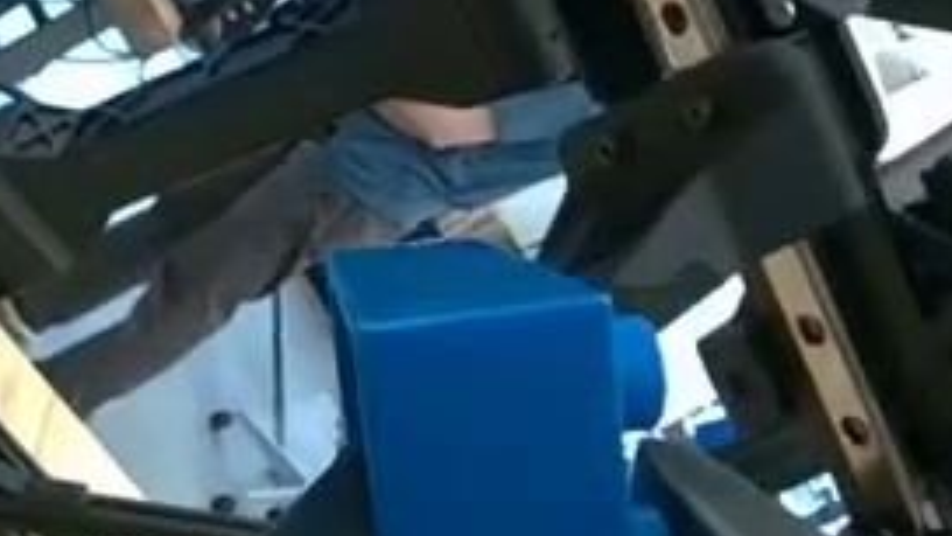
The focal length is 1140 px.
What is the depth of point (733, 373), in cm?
22.3
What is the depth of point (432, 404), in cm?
8.7
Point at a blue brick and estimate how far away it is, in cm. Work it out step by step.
Position in the image: (488, 485)
Edges: (368, 497), (627, 458)
Apparent size = sqrt((627 - 368)**2 + (497 - 458)**2) = 262 px
Actual size ~ 2.0 cm
Depth = focal length * actual size / apparent size = 1140 * 2.0 / 262 = 8.7 cm
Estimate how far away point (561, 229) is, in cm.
21.0
